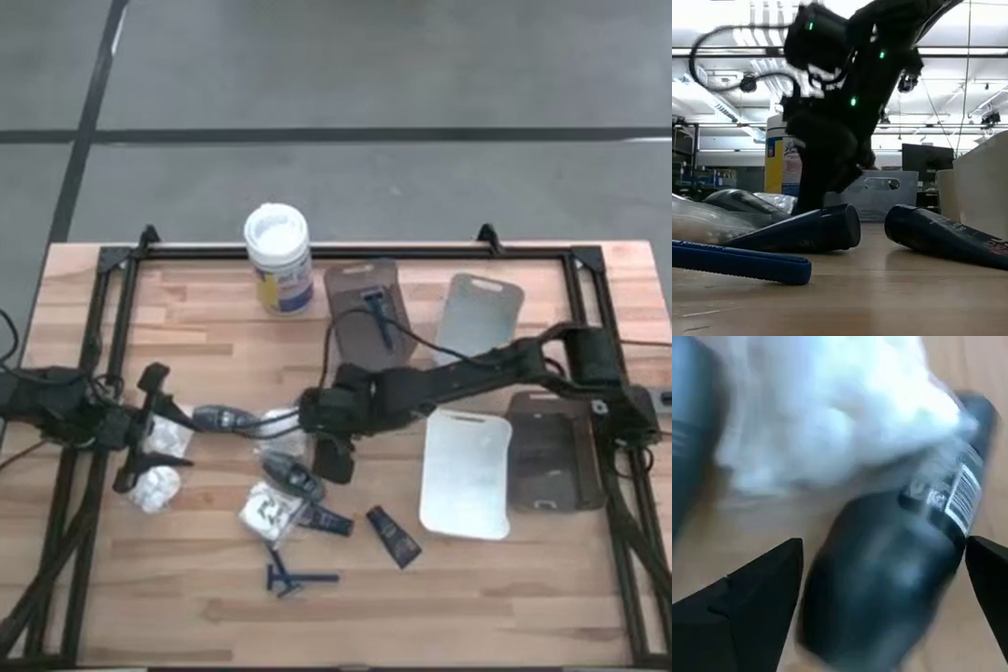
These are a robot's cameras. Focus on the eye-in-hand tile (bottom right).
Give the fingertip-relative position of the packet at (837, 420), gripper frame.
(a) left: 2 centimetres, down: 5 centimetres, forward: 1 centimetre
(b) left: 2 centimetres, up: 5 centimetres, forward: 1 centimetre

(b)

